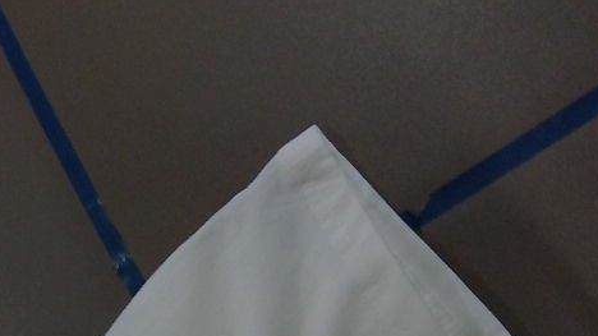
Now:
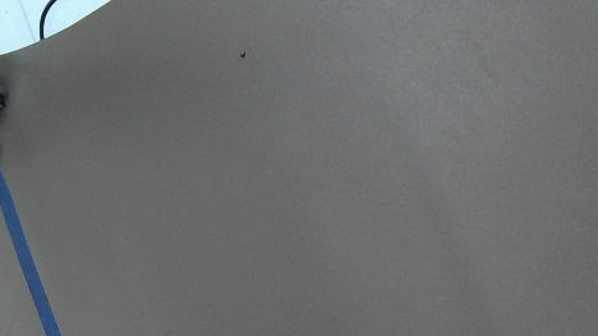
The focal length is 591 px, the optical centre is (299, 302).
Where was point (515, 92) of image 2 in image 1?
out of view
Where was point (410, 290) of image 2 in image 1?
out of view
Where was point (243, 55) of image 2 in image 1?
out of view
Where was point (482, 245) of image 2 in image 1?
out of view
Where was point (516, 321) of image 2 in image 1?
out of view
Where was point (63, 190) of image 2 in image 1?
out of view
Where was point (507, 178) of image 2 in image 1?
out of view
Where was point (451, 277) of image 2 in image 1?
out of view
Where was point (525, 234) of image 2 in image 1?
out of view
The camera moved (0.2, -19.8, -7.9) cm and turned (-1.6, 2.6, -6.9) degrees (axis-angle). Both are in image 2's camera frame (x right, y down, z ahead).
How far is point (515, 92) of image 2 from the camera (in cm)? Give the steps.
In image 1: out of view, so can't triangulate
Estimated depth ≈ 32.1 cm
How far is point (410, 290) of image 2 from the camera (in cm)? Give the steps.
In image 1: out of view, so can't triangulate
Estimated depth ≈ 33.0 cm
